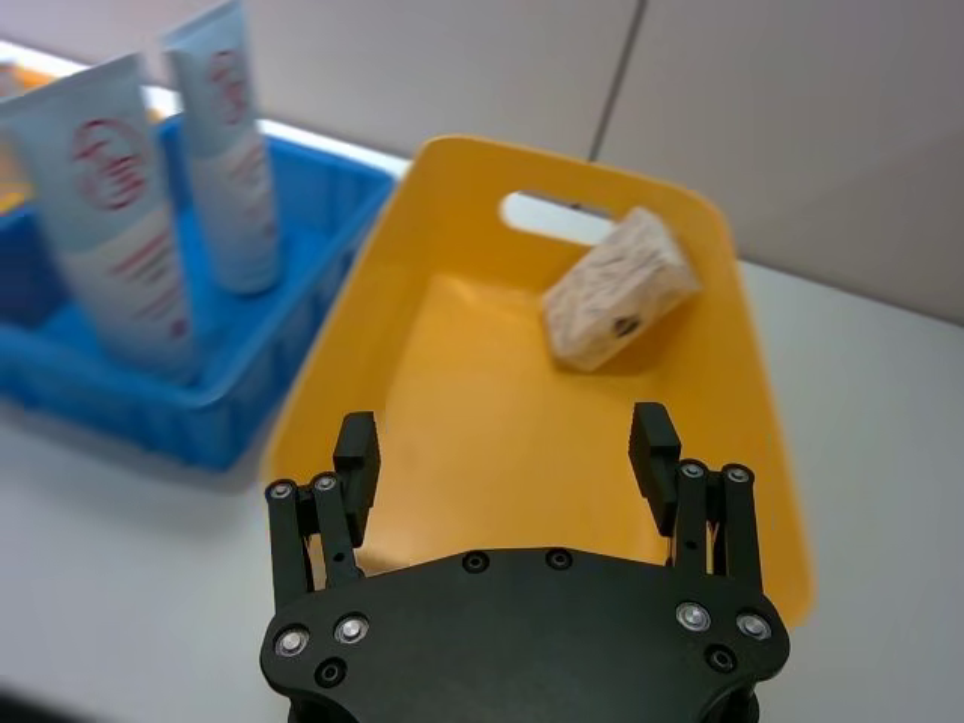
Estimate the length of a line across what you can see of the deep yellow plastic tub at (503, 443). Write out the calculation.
Real size ≈ 20.4 cm
Edge pixels: (317, 342), (770, 397)
Apparent size = √((770 - 317)² + (397 - 342)²) = 456 px
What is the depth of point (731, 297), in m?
0.33
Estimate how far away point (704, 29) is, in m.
0.46
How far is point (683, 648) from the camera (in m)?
0.10
